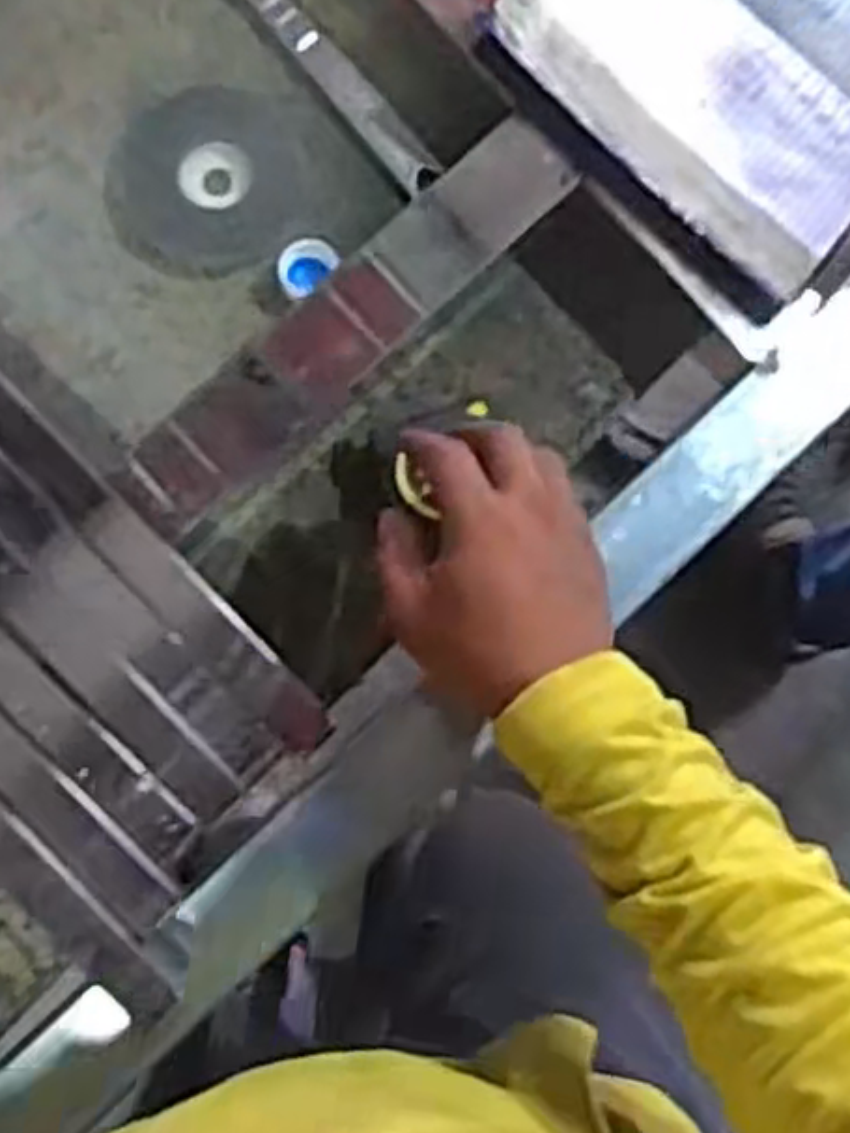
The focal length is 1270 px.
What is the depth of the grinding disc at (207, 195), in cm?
69.3
